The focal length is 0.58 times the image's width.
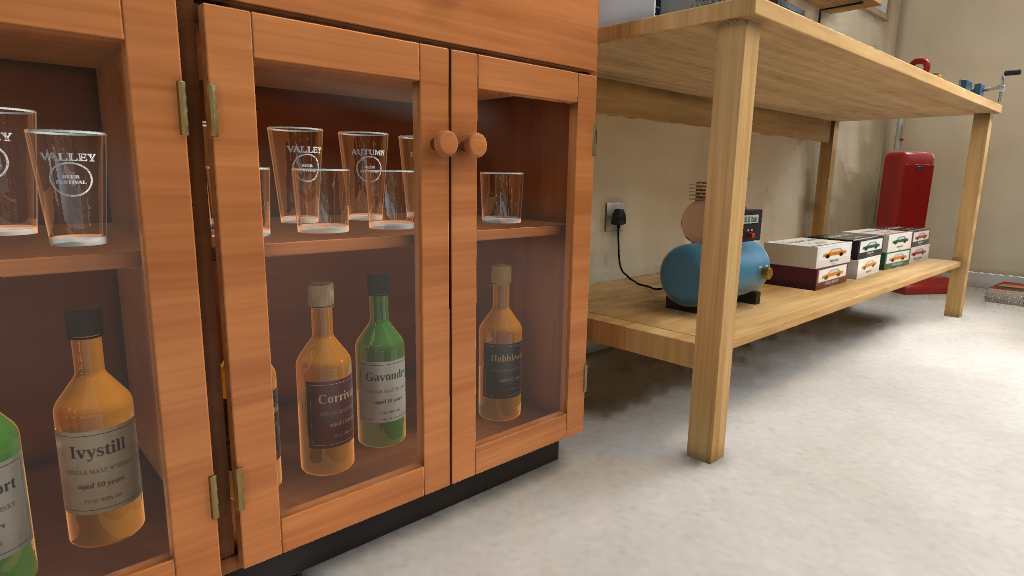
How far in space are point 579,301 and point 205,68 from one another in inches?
25.24

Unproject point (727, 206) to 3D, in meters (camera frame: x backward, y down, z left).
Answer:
(-1.029, -0.139, -0.366)

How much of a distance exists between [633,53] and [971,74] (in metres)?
2.701

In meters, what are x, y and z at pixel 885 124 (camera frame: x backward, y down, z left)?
(-3.270, -0.883, -2.018)

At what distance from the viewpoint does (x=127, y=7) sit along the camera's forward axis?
0.539 meters

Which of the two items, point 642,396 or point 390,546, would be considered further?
point 642,396

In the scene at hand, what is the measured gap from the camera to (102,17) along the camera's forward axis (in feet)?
1.733

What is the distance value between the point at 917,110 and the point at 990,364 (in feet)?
3.160

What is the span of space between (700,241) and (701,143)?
85.3 cm

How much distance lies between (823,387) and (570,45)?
1121 millimetres

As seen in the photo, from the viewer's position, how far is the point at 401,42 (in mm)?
727

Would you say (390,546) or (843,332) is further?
(843,332)

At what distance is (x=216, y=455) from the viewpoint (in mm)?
671

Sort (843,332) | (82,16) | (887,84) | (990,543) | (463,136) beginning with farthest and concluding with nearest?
1. (843,332)
2. (887,84)
3. (990,543)
4. (463,136)
5. (82,16)

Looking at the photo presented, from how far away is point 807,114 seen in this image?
2373 mm

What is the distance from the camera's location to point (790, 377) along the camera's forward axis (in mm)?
1610

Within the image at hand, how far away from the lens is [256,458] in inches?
26.78

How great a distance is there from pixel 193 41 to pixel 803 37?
3.274 feet

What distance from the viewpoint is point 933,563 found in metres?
0.835

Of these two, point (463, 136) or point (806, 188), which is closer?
point (463, 136)

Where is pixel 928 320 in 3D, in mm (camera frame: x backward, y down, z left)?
(-2300, 124, -1583)

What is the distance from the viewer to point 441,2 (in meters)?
0.759

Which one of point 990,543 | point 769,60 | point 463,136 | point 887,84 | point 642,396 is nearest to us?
point 463,136
